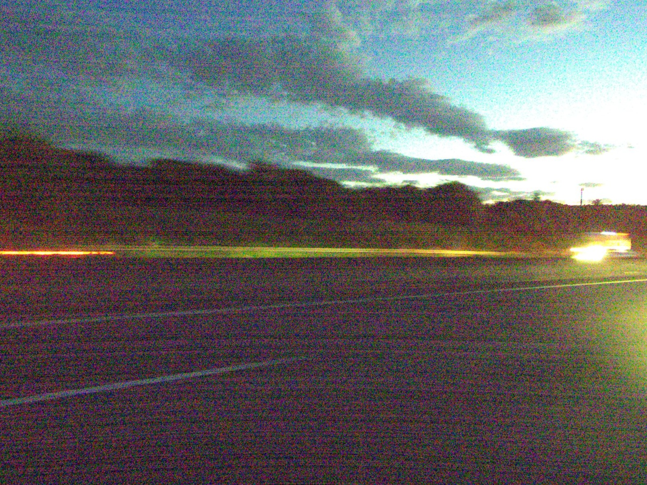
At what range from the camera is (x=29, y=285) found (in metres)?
7.40

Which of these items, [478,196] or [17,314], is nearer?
[17,314]

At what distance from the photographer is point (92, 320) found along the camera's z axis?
6770 mm

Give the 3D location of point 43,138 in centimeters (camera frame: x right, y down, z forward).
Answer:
(-2161, -774, 2962)

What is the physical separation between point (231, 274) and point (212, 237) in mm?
25103

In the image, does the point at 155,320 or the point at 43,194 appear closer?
the point at 155,320

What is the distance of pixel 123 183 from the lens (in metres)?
36.2

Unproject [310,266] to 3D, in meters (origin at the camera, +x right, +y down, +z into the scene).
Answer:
(-0.38, 0.65, 11.16)

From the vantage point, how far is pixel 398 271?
1309 cm

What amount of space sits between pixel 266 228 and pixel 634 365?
1331 inches

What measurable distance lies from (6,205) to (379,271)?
2856 cm

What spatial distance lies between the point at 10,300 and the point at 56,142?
36.0 meters

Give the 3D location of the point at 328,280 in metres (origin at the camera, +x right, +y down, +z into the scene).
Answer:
(0.12, 1.04, 11.39)

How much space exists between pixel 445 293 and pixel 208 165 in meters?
35.5

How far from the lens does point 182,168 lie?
142ft

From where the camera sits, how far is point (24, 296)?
7317mm

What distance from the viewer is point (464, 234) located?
2075 inches

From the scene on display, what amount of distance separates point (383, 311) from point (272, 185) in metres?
36.7

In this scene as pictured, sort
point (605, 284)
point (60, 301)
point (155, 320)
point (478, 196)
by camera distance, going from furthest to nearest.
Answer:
point (478, 196) → point (605, 284) → point (60, 301) → point (155, 320)

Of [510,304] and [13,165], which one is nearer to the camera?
[510,304]

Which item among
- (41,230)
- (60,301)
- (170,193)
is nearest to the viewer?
(60,301)

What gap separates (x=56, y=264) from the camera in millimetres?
8324

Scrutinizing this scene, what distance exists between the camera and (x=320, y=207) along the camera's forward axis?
46.9 metres
